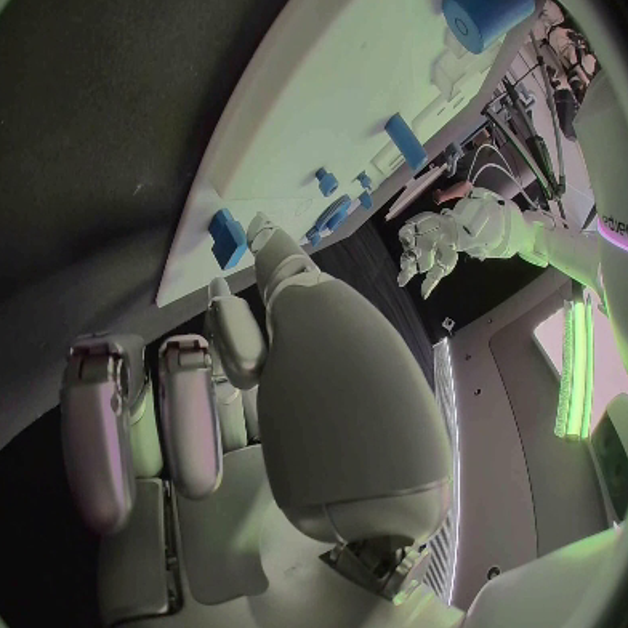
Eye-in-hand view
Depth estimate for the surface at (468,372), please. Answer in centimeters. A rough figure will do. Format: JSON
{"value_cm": 213}
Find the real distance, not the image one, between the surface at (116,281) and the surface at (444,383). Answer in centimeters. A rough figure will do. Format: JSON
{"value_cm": 281}
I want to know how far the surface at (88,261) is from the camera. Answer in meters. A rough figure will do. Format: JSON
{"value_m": 0.06}
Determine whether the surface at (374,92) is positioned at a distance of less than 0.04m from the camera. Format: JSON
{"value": false}
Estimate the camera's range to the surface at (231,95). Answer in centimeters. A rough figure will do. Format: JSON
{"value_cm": 7}
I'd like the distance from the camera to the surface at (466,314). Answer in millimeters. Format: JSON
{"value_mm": 2715}
